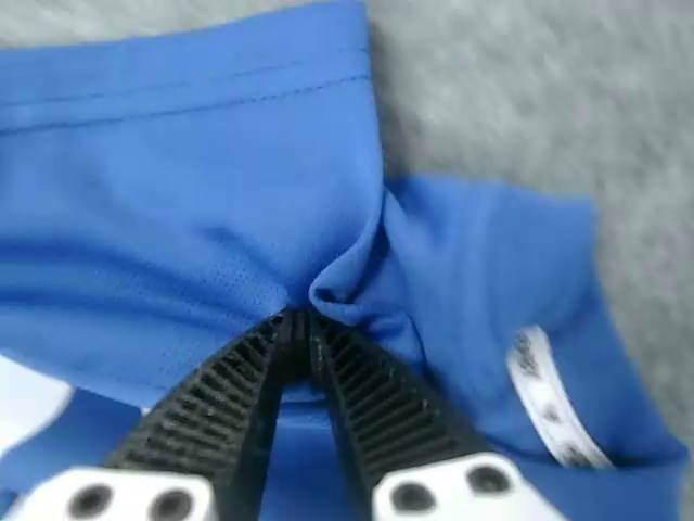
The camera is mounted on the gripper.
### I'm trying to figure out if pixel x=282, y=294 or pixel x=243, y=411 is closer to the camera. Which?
Going with pixel x=243, y=411.

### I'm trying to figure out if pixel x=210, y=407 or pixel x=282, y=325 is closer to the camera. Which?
Pixel x=210, y=407 is nearer.

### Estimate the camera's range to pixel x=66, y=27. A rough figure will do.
Roughly 13 centimetres.

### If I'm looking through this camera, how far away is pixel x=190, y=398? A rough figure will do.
Depth: 10 centimetres.

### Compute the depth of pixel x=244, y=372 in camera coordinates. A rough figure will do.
It's 10 centimetres away.

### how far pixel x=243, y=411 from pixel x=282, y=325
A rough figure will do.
approx 3 centimetres

